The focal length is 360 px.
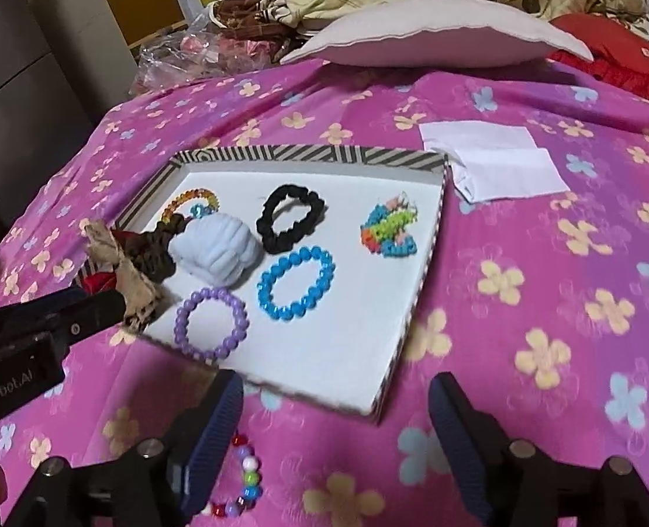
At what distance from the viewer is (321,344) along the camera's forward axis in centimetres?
24.0

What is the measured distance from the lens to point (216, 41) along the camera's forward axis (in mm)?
800

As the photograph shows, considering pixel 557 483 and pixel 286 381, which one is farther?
pixel 286 381

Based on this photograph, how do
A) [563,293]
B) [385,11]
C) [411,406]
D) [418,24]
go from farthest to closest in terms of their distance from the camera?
[385,11]
[418,24]
[563,293]
[411,406]

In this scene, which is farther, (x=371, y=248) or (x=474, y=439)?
(x=371, y=248)

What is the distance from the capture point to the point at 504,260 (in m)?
0.250

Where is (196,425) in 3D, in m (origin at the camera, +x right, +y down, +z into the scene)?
(-0.034, 0.042, 0.084)

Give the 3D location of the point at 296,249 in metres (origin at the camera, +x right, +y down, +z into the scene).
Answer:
(-0.024, -0.012, 0.305)

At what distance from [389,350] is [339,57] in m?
0.418

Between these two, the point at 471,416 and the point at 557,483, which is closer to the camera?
the point at 557,483

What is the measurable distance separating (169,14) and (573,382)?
1.510 meters

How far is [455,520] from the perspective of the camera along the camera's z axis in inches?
5.85

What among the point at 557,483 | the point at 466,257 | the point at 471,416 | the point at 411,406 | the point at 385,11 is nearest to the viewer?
the point at 557,483

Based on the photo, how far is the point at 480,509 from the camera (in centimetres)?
6.2

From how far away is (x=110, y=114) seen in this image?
734mm

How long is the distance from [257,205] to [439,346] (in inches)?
8.93

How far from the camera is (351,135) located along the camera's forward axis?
41.0cm

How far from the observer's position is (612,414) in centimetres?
15.5

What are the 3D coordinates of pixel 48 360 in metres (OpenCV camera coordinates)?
(-0.098, 0.033, 0.096)

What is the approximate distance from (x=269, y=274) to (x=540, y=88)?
0.412m

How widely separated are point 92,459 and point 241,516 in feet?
0.481

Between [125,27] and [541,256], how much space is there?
1604mm

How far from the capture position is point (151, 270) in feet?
1.003
